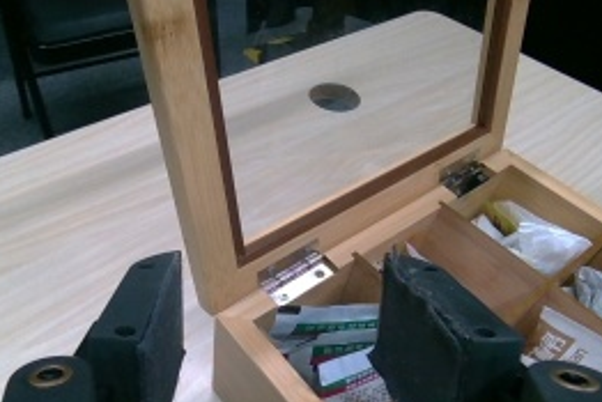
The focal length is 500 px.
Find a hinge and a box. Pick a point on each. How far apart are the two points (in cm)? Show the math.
Hinge: pixel (290, 276), depth ~ 24.2 cm
Box: pixel (279, 249), depth ~ 23.6 cm
Gap across the image ~ 1.4 cm
Depth gap = 24.2 - 23.6 = 0.6 cm
Straight-line distance = sqrt(gap across the image**2 + depth gap**2) = sqrt(1.4**2 + 0.6**2) = 1.5 cm
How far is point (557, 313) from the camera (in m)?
0.241
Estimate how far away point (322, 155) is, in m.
0.239
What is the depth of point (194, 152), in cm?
18.4
